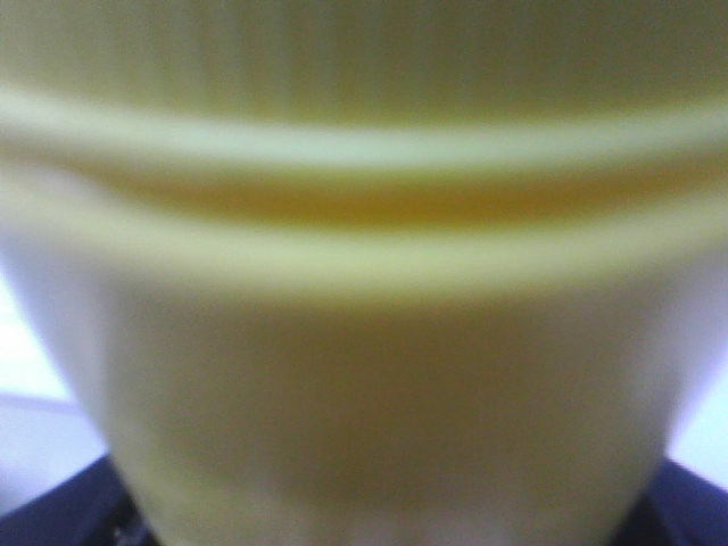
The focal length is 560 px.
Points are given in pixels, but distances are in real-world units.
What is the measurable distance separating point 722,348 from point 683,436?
0.04 meters

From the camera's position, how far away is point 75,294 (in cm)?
27.1

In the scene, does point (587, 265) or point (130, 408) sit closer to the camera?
point (130, 408)

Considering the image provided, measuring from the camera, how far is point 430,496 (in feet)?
0.40

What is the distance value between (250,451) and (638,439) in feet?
0.58

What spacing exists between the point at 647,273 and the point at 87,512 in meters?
0.25

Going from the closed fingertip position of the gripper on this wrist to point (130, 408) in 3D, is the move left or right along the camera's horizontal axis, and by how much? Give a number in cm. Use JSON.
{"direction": "left", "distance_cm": 8.4}

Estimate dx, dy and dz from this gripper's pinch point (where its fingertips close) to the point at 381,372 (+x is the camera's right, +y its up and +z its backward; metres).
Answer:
(0.004, -0.008, -0.084)

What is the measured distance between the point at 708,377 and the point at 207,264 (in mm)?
223

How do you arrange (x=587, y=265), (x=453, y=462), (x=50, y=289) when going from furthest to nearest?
(x=50, y=289) > (x=587, y=265) > (x=453, y=462)

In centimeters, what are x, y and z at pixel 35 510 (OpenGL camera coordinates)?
(-3.6, -2.7, -6.2)

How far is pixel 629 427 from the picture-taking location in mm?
210

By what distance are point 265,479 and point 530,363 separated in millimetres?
158

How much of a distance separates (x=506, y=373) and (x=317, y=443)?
8.4 centimetres

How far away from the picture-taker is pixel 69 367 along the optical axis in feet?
1.01

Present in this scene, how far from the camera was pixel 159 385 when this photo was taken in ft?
0.68

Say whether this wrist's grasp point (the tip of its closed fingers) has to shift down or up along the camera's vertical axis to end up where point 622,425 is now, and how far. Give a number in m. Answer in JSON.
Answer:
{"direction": "down", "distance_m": 0.029}

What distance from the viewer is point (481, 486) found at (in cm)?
7.3

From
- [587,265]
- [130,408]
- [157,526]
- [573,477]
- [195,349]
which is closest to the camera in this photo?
[157,526]

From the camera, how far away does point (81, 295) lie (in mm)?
269

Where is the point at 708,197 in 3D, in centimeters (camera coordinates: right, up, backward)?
(17.6, 3.2, -28.6)

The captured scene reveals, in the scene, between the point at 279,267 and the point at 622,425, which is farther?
the point at 279,267

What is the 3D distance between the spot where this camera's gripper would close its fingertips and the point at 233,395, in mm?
95

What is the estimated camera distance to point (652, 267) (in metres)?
0.25

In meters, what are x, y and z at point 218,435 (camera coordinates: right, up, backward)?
(-0.043, -0.054, -0.173)

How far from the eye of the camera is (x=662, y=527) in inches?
2.40

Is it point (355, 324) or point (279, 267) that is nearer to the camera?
point (355, 324)
